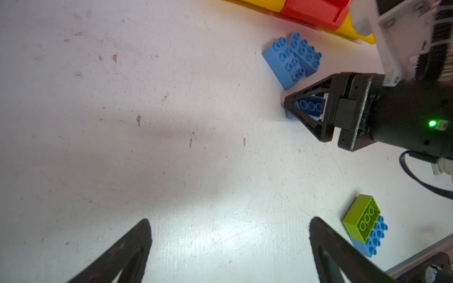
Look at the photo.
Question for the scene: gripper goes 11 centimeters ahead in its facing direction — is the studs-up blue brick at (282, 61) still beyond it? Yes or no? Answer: Yes.
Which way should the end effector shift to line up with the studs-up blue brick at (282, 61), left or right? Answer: right
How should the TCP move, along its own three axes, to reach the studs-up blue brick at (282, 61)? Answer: Right by 7.8 centimeters, then up by 7.9 centimeters, then forward by 18.5 centimeters.
